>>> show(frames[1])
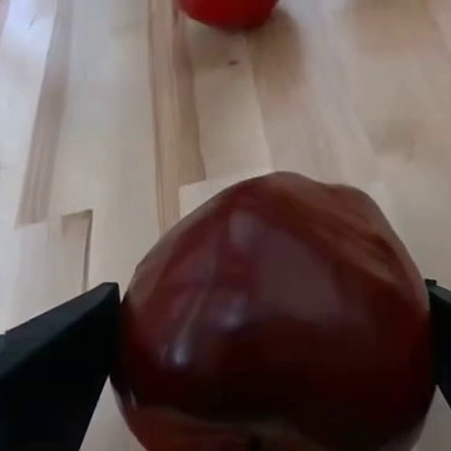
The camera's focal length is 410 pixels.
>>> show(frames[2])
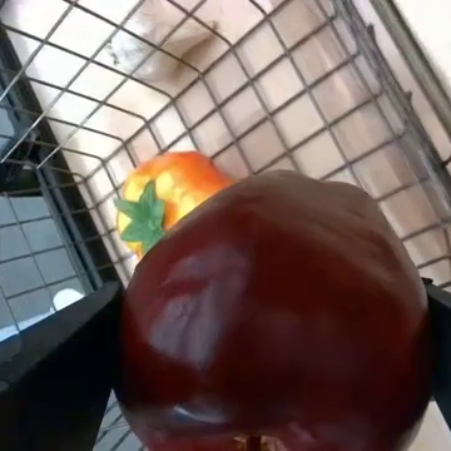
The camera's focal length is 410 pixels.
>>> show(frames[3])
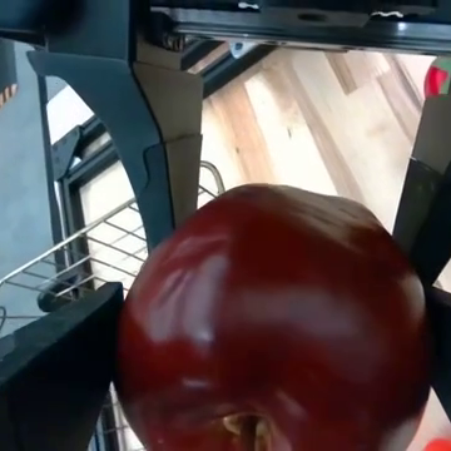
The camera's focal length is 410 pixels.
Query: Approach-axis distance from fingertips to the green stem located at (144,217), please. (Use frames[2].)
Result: Approximately 4.8 inches.
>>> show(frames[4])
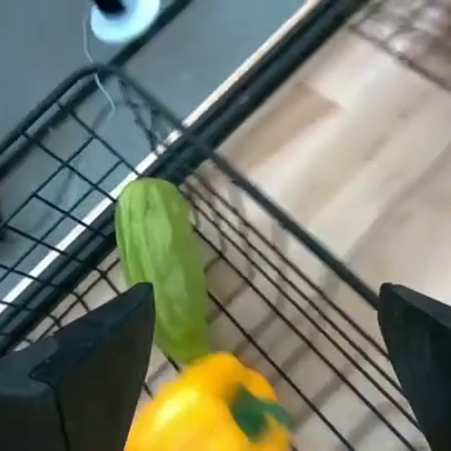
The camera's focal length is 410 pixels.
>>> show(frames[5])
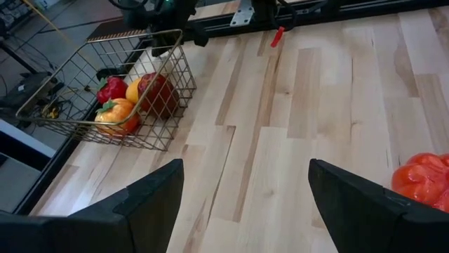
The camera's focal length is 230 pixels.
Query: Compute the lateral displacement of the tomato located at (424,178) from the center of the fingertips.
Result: 7.0 inches to the right, roughly.
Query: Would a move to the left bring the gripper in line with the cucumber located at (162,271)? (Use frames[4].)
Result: yes
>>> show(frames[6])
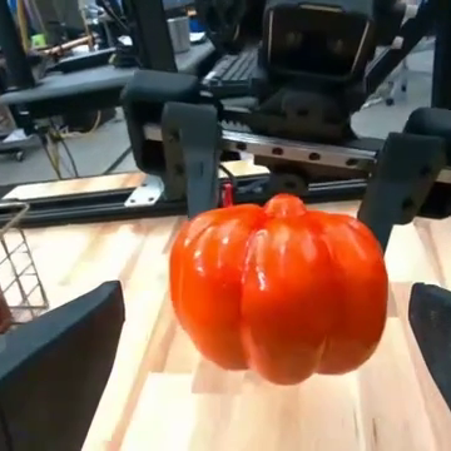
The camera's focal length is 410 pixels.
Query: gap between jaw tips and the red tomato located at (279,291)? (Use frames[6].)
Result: Looks like 0.4 inches.
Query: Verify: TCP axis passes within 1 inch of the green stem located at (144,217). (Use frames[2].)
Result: no
